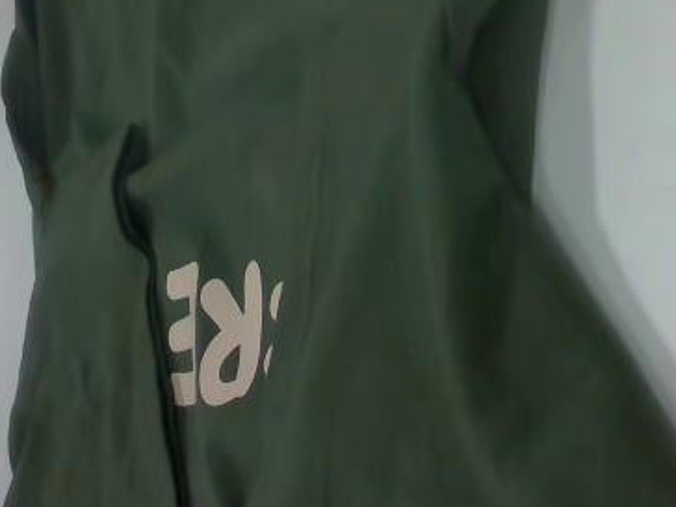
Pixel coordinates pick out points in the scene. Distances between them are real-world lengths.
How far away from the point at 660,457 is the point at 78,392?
1.043 ft

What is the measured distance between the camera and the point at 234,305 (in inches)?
16.19

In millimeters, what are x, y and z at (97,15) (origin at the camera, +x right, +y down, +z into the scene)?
(-128, -127, 594)

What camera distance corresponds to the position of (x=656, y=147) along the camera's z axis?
26.9 cm

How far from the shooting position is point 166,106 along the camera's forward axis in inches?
19.27

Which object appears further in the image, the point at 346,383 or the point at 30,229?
the point at 30,229

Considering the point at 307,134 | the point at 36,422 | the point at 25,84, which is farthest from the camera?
the point at 25,84

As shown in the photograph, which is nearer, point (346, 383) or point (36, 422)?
point (346, 383)

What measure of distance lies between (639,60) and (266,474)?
174 millimetres

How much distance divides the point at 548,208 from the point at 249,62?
17.0 cm

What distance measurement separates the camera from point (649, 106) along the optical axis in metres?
0.273

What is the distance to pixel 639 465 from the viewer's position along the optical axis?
0.258 metres

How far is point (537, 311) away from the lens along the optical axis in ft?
0.935

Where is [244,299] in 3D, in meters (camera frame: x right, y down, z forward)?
(-0.034, 0.017, 0.406)

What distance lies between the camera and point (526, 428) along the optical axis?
0.275 meters

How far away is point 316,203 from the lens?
1.199ft

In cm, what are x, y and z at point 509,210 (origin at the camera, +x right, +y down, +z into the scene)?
(4.5, -1.1, 29.7)

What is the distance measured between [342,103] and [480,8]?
0.067 m

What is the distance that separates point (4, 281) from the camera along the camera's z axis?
2.273ft

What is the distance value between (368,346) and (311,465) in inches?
1.69

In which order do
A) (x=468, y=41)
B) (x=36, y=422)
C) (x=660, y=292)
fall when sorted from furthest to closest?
(x=36, y=422)
(x=468, y=41)
(x=660, y=292)

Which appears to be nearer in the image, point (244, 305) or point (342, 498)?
point (342, 498)

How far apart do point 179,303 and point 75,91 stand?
20.0 cm
